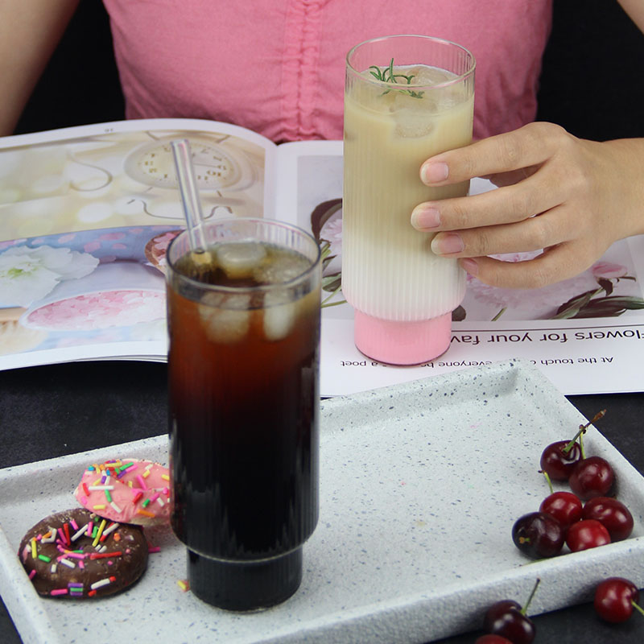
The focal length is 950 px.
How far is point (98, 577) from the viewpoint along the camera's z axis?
55 centimetres

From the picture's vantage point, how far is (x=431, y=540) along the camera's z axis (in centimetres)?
62

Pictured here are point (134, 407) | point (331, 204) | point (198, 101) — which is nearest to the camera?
point (134, 407)

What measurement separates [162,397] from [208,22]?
0.62 meters

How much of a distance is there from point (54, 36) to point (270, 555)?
0.97 meters

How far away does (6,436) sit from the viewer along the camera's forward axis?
0.72 metres

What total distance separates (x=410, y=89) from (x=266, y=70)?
55 centimetres

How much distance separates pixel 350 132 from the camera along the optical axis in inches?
28.9

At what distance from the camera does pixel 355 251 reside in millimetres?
774

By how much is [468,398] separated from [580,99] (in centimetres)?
87

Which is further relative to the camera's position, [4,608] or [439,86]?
[439,86]

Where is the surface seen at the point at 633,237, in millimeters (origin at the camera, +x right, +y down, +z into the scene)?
(320, -87, 978)

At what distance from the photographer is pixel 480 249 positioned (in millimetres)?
776

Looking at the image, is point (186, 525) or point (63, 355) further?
point (63, 355)

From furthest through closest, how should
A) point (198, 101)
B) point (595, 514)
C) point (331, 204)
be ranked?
point (198, 101) > point (331, 204) > point (595, 514)

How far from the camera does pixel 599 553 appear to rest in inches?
22.2

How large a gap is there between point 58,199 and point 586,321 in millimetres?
554

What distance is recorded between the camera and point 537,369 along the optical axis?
751 millimetres

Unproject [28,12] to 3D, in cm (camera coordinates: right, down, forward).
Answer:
(-38, -40, 123)

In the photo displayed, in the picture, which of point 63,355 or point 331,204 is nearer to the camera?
point 63,355

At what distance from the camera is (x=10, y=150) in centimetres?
109

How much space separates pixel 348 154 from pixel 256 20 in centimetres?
52

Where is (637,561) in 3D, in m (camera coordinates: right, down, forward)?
(0.19, 0.14, 0.57)
